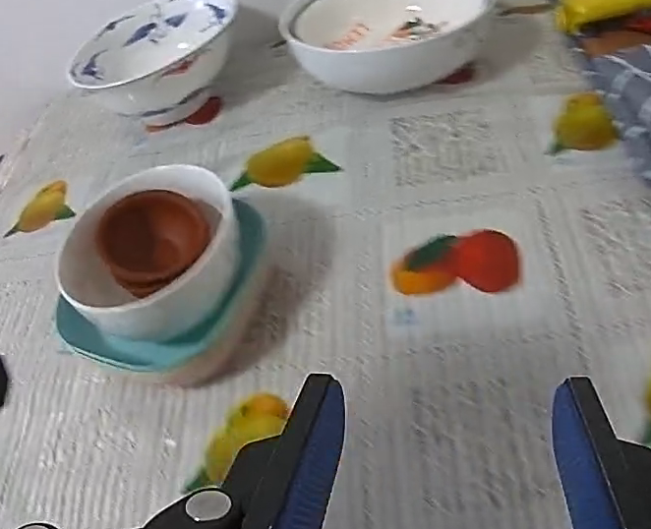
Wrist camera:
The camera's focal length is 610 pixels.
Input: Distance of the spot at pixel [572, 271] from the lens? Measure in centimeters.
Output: 35.1 centimeters
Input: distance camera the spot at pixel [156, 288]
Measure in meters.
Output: 0.354 meters
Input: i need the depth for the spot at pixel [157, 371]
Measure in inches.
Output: 13.2 inches
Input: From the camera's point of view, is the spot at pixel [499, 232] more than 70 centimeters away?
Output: No
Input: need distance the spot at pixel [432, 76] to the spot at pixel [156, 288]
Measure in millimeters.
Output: 282 millimeters
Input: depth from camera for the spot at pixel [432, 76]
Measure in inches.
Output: 18.9 inches
